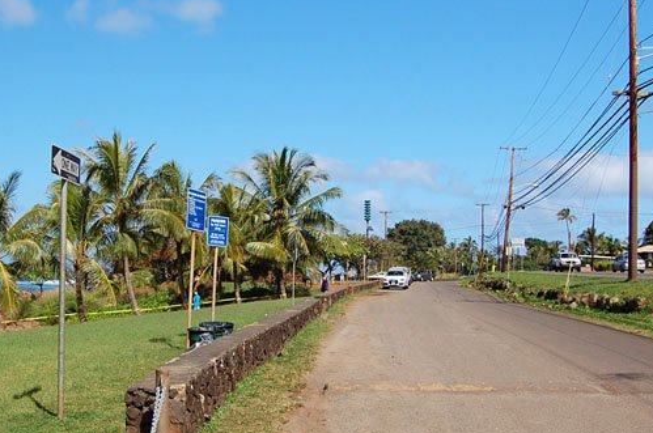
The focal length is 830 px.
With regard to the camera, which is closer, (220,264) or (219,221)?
(219,221)

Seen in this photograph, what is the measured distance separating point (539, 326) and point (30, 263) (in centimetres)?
1640

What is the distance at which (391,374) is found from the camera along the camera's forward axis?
1297cm

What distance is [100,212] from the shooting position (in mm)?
30668

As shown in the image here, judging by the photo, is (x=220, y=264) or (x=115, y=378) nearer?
(x=115, y=378)

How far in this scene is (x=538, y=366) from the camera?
13.7 meters

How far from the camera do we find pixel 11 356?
13.6m

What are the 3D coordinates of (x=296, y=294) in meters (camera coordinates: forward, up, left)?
(44.28, -4.23, 1.64)

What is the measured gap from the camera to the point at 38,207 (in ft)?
90.2

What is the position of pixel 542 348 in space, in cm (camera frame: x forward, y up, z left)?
(1656, -262, -425)

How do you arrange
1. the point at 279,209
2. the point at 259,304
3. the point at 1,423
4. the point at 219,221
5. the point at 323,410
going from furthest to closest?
the point at 279,209 → the point at 259,304 → the point at 219,221 → the point at 323,410 → the point at 1,423

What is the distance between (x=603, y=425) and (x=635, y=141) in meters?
21.2

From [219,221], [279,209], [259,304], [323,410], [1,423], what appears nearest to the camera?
[1,423]

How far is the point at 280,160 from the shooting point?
41251 mm

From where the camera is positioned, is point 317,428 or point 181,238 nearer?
point 317,428

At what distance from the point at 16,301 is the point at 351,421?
770 inches

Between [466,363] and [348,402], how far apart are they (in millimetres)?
4237

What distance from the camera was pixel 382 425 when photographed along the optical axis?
29.7 feet

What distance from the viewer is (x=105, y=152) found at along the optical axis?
31.1 meters

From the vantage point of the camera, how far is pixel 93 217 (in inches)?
1189

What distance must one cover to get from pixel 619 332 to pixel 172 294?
28129 millimetres

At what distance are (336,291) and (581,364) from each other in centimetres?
2706

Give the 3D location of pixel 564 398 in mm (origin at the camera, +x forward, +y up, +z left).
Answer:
(10637, -2312, -3011)
